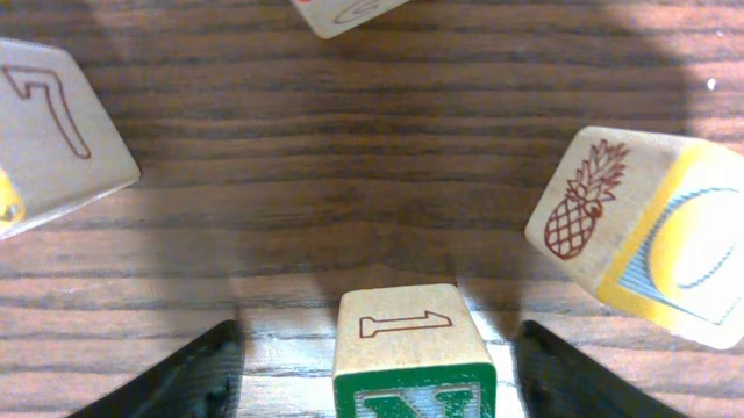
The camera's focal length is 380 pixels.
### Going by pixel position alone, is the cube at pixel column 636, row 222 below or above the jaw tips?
above

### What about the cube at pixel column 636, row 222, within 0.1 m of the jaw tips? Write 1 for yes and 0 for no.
1

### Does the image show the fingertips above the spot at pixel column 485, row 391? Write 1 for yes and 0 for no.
1

